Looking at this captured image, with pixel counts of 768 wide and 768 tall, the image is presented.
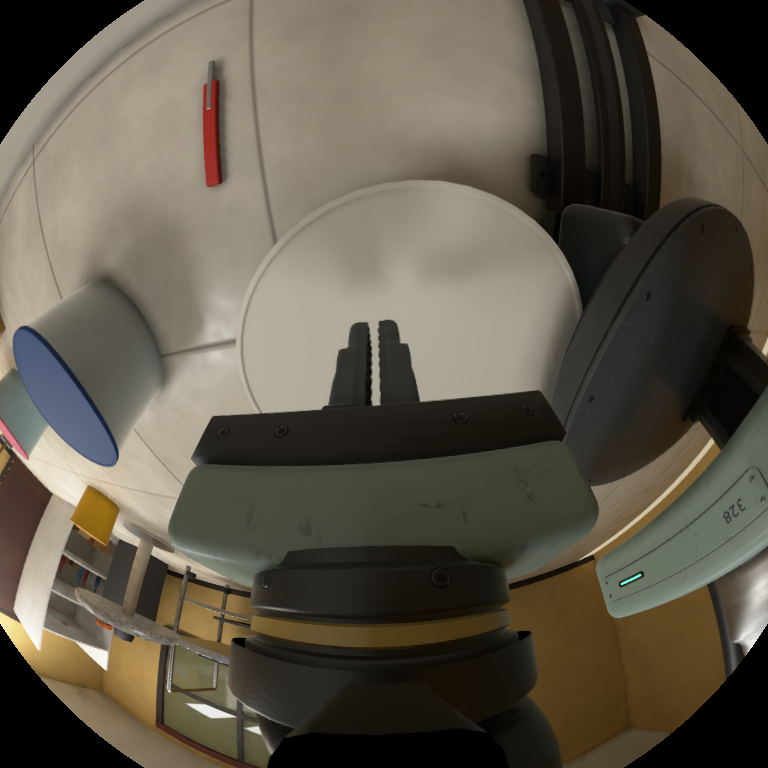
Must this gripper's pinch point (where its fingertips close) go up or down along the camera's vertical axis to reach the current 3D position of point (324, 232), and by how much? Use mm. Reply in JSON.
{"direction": "up", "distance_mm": 75}

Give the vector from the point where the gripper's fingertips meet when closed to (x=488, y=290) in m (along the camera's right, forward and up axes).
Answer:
(0.087, 0.032, 0.044)

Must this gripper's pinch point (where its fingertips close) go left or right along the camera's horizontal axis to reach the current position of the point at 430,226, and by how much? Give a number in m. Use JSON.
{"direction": "right", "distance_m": 0.037}

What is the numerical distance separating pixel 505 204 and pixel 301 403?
0.806 feet

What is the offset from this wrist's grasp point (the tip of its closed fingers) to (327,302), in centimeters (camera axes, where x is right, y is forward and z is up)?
(-3.7, 3.5, 3.3)

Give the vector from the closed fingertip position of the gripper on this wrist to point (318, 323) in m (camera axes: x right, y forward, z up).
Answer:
(-0.046, 0.046, 0.019)

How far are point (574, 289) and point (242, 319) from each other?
11.15 inches

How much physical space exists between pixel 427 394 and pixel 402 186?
0.591ft

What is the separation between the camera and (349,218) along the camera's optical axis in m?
0.16

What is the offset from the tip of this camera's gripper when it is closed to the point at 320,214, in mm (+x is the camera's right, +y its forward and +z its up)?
(-37, -7, 84)

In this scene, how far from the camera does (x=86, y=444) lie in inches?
11.27

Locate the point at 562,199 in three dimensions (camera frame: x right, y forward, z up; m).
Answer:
(0.233, 0.245, 0.241)

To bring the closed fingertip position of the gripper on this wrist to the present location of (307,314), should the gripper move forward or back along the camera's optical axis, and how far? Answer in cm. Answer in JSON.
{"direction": "forward", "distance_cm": 4.0}

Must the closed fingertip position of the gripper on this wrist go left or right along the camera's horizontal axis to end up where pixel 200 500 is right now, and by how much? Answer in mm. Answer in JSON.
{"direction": "left", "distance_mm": 41}

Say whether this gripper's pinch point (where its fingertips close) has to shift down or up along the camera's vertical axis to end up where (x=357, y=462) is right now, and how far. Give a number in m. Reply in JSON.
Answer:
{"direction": "down", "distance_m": 0.048}

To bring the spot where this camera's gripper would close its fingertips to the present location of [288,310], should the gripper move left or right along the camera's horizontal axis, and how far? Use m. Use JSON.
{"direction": "left", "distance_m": 0.069}

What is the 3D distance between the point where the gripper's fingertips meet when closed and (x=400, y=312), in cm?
5.3

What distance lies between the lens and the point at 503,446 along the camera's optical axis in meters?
0.06

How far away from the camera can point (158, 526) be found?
3.580ft

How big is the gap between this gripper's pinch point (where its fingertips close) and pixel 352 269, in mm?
59
